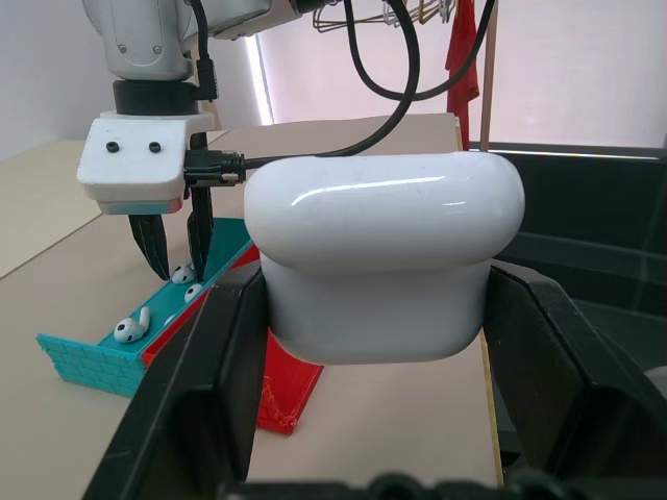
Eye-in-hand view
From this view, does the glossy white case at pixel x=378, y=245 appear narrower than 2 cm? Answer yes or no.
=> no
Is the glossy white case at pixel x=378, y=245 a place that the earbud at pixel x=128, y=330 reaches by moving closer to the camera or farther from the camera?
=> closer
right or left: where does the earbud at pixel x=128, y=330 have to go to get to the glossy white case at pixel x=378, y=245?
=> right
